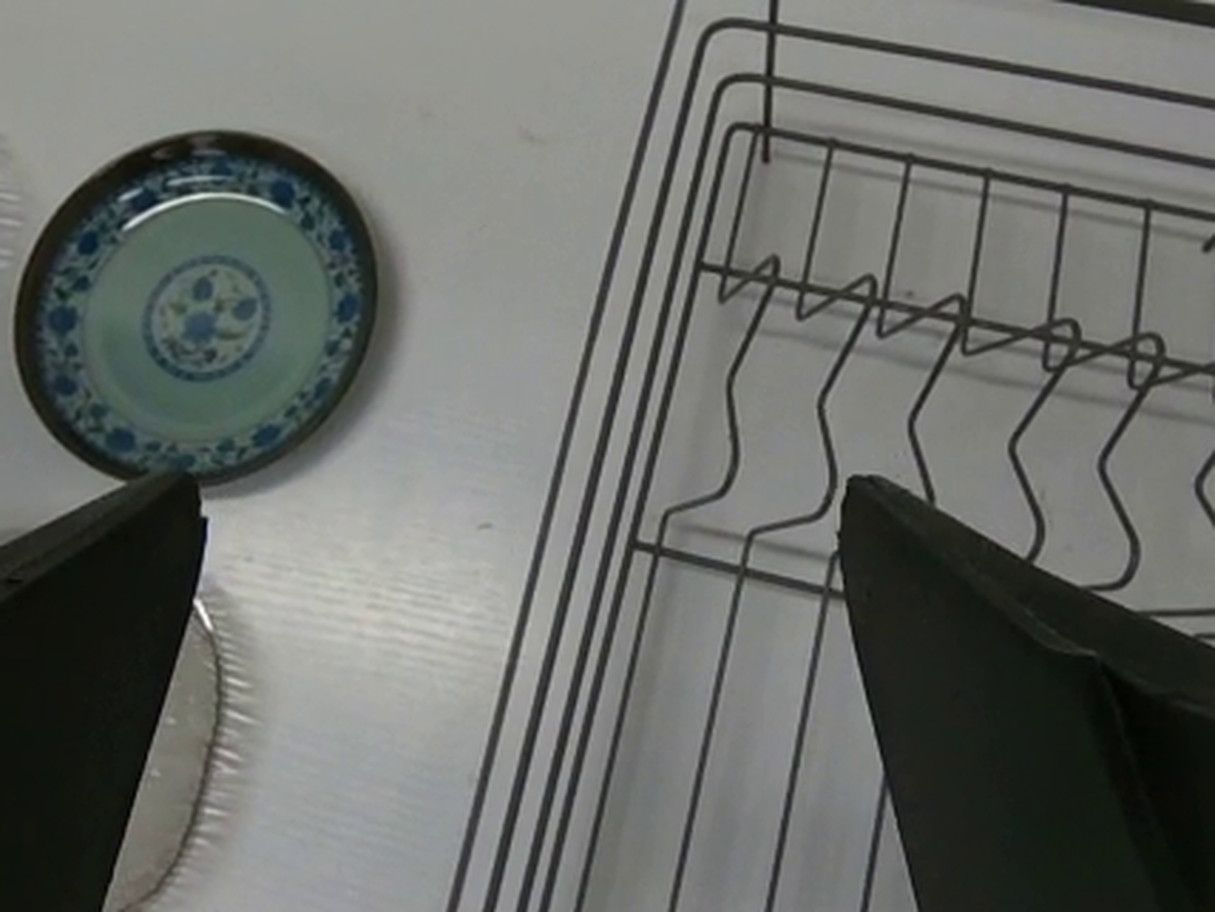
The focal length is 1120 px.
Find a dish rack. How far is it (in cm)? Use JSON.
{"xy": [1048, 251], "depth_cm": 43.5}
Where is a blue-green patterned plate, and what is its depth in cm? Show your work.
Location: (197, 308)
Edges: (18, 308), (376, 308)
Apparent size = 376 - 18 = 358 px
Actual size: about 14.9 cm
Depth = focal length * actual size / apparent size = 1120 * 14.9 / 358 = 46.6 cm
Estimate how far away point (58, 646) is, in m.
0.108
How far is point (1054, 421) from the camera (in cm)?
41.6
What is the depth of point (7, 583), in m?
0.101
